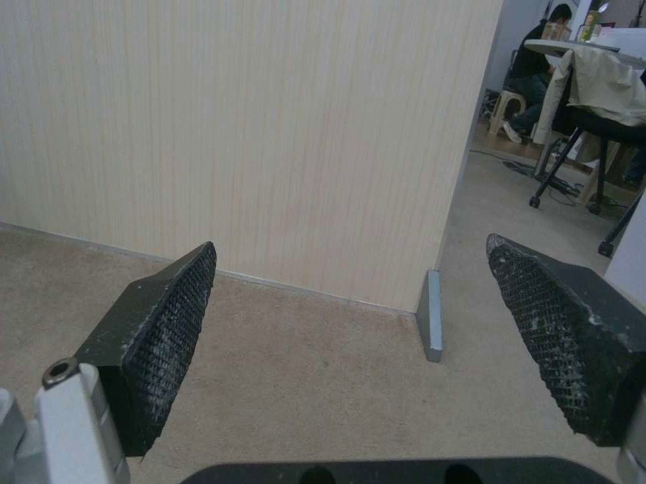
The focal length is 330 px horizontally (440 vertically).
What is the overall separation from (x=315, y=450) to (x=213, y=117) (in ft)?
1.676

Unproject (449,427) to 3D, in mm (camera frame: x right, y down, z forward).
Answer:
(247, 276, 634)

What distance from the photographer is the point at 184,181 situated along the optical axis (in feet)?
2.411

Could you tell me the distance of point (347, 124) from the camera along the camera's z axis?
2.148ft

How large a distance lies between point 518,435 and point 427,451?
21.7 centimetres

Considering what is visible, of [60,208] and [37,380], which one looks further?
[60,208]

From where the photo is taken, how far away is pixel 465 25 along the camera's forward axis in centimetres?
56.3

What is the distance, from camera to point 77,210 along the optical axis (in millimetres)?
785

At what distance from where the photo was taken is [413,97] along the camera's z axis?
0.622m

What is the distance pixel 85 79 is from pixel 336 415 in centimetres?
69.3

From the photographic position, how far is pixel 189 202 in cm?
76.0

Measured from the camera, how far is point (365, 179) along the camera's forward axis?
2.319 ft

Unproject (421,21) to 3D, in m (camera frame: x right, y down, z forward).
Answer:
(0.170, -0.284, 0.565)

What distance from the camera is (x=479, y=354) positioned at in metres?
0.825

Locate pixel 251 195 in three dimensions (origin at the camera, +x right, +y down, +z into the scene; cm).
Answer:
(-16.3, -7.6, 74.1)

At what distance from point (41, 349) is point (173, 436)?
28.0 cm

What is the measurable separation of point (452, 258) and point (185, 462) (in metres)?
1.016

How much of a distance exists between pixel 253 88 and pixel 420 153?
34.8 centimetres

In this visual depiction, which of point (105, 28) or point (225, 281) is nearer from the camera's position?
point (105, 28)

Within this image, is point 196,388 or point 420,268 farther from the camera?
point 420,268

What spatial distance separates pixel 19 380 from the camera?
20.52 inches
